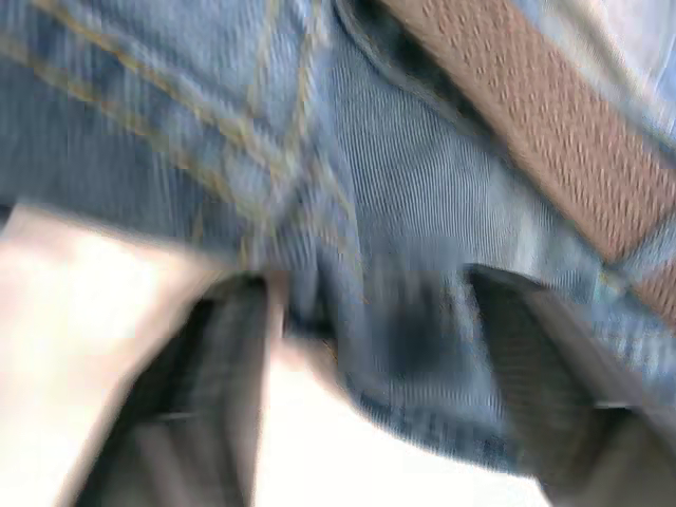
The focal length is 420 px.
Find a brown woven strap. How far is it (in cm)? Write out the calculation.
Location: (578, 150)
Endpoints: (497, 133), (571, 65)
Apparent span = √((571 - 497)² + (133 - 65)²) = 100 px
Actual span ≈ 3.0 cm
Distance = focal length · actual span / apparent span = 420 · 3.0 / 100 = 12.6 cm
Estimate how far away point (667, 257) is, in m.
0.131
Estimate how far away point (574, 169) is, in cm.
12.7
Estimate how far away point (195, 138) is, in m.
0.079
